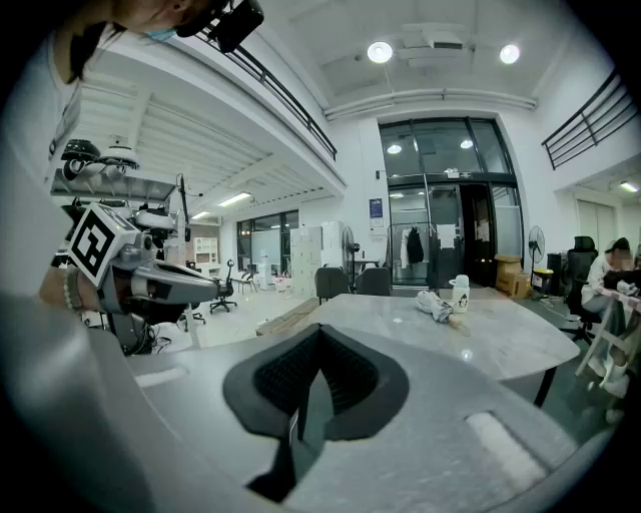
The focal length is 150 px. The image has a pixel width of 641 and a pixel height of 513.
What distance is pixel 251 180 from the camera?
118.57 inches

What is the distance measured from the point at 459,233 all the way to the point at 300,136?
12.314 ft

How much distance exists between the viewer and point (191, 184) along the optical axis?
2.619 meters

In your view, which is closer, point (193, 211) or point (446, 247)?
point (446, 247)

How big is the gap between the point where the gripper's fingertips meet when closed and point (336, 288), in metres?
1.758

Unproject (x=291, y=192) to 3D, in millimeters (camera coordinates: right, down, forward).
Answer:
(-794, -1611, 4015)

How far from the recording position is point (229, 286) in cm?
305.9

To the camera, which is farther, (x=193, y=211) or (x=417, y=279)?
(x=193, y=211)

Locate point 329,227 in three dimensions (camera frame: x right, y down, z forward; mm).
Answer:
(198, -525, 3452)

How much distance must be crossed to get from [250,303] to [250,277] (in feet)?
4.073

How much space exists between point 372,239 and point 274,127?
2.833 metres

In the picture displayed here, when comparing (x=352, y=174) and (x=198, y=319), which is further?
(x=352, y=174)

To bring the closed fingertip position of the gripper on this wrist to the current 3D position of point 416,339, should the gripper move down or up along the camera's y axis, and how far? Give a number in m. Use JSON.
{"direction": "down", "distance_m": 0.268}

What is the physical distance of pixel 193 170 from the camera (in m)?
2.154

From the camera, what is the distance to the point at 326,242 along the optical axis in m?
3.479

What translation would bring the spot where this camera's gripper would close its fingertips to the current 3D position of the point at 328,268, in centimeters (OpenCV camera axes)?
(9.7, 15.5, 167.5)

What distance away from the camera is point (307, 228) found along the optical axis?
3.614 metres

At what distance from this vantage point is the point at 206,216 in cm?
454.3

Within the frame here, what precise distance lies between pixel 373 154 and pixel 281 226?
3.380 metres

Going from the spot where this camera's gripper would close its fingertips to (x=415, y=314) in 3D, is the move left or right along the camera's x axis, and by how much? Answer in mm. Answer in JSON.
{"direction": "right", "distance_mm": 470}

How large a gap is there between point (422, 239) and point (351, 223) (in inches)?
67.45

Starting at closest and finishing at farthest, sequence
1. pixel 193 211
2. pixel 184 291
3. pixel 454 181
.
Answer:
pixel 184 291
pixel 454 181
pixel 193 211

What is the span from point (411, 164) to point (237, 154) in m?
3.783

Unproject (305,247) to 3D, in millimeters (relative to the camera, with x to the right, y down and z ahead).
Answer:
(-352, -64, 3645)

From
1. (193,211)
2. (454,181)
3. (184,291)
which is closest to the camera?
(184,291)

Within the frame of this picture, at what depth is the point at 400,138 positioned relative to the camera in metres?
3.146

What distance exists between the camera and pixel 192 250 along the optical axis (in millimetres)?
4429
